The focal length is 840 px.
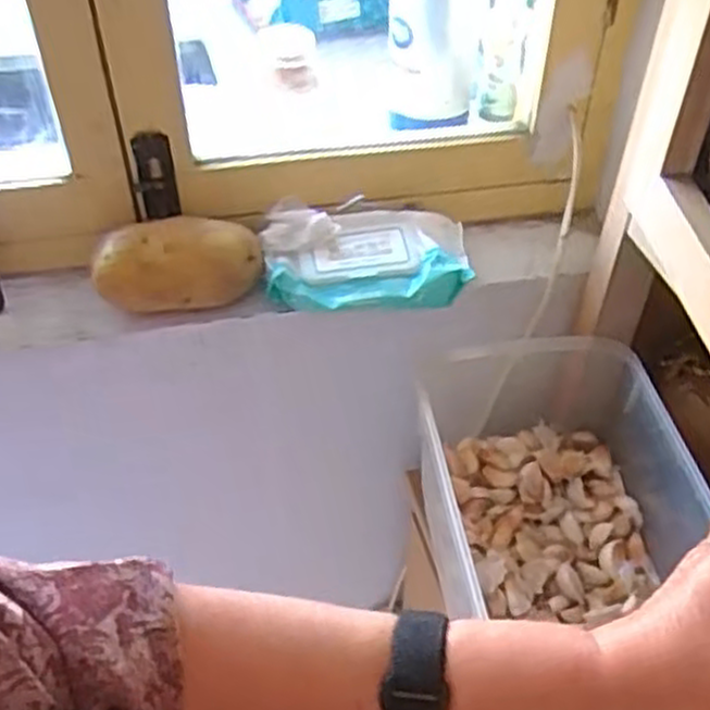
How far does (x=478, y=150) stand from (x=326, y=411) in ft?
0.866

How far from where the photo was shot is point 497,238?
77.3 cm

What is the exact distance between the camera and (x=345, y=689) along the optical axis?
1.110 ft

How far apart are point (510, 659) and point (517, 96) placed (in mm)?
653

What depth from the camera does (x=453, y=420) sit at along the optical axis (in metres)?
0.798

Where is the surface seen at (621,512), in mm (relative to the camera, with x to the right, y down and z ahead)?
(232, 139, 703)

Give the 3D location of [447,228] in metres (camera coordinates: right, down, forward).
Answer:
(0.082, -0.103, 0.738)

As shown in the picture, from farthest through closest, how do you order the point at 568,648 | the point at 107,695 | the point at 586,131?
1. the point at 586,131
2. the point at 568,648
3. the point at 107,695

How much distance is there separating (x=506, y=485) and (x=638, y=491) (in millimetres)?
127

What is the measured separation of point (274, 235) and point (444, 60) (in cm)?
26.2

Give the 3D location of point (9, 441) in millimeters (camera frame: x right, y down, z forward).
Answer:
(-281, 76, 708)

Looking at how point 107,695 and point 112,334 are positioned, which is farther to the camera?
point 112,334

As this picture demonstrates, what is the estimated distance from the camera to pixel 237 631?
1.138ft

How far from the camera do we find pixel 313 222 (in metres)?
0.705

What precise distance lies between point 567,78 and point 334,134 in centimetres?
21.5

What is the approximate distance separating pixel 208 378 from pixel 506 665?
43.8cm

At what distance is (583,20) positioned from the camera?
2.275ft

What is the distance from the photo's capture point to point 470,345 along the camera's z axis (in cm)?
74.5

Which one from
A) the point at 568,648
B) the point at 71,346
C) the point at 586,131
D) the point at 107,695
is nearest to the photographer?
the point at 107,695

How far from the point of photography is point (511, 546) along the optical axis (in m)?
0.680

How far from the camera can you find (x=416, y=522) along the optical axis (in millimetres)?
843

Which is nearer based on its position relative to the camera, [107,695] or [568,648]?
[107,695]
